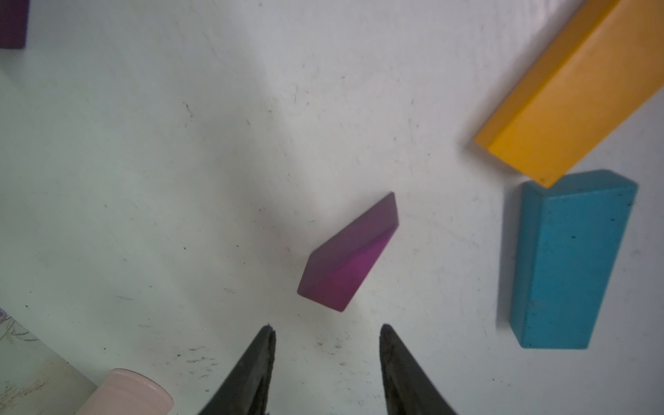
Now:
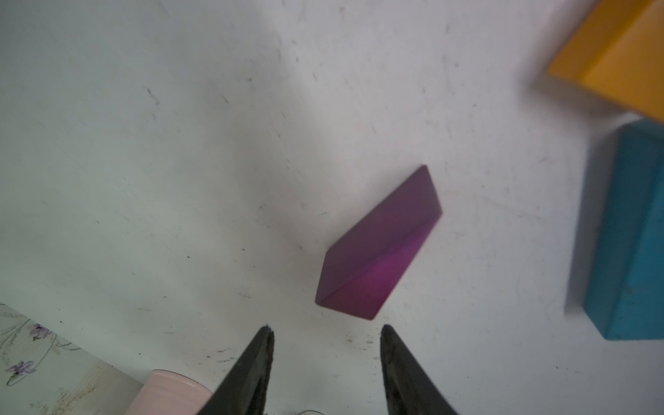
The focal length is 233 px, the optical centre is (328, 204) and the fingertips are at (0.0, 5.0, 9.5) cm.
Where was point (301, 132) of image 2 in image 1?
[303, 155]
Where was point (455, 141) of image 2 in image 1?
[415, 178]
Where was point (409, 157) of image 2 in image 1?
[382, 185]
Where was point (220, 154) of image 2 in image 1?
[233, 163]
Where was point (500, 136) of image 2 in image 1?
[446, 178]
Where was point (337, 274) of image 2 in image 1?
[318, 270]
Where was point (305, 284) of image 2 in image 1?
[287, 283]
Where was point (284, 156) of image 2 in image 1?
[286, 171]
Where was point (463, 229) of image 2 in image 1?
[420, 246]
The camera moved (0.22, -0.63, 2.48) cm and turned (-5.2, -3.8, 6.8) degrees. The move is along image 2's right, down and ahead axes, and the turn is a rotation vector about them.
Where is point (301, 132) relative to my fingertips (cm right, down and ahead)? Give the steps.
Match in image 1: (303, 155)
Lens distortion: small
Without the rotation = (303, 155) rotated by (5.2, 3.8, -6.8) degrees = (311, 135)
Parallax in x = 311 - 301 = 10 px
Pixels from centre = 311 - 328 = -17 px
Depth = (focal length * move right - pixels from centre * move ahead) / parallax = (233 * 0.22 - (-17) * 2.48) / 10 = (51.26 - (-42.16)) / 10 = 93.42 / 10 = 9.3 cm
Right of the camera ≈ -1.1 cm
Down from the camera ≈ -2.7 cm
Offset = (right, down, depth) - fingertips = (-1.1, -2.7, 9.3) - (0.0, 5.0, 9.5) = (-1.1, -7.7, -0.2) cm
Would closing now pinch that exact spot? no
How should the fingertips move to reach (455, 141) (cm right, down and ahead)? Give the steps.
Match in image 1: (415, 178)
Lens distortion: small
Without the rotation = (415, 178) rotated by (5.2, 3.8, -6.8) degrees = (430, 144)
Parallax in x = 430 - 455 = -25 px
Pixels from centre = 430 - 328 = 102 px
Depth = (focal length * move right - pixels from centre * move ahead) / parallax = (233 * 0.22 - 102 * 2.48) / (-25) = (51.26 - 252.96) / (-25) = -201.7 / (-25) = 8.1 cm
Right of the camera ≈ 4.4 cm
Down from the camera ≈ -2.0 cm
Offset = (right, down, depth) - fingertips = (4.4, -2.0, 8.1) - (0.0, 5.0, 9.5) = (4.4, -7.0, -1.4) cm
Would closing now pinch that exact spot? no
